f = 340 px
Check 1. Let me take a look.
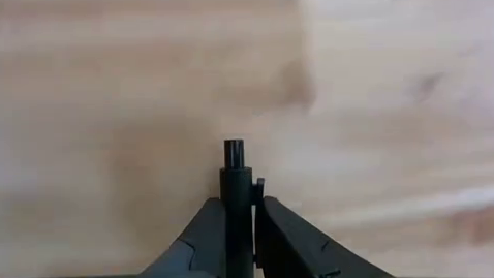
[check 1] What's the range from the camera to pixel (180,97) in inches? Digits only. 4.4
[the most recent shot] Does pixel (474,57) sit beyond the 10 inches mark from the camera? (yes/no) no
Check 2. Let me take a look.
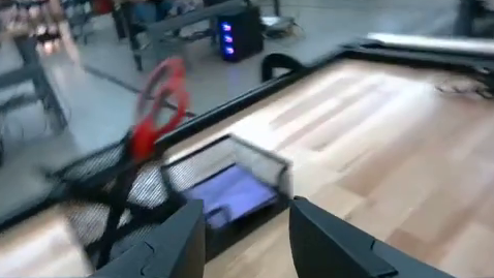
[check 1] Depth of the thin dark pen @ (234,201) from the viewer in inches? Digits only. 4.0
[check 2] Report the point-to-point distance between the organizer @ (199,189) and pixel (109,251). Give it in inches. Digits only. 4.4
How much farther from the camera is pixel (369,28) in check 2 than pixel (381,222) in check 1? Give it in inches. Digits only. 147.0
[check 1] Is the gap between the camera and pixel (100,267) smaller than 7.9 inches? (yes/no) yes
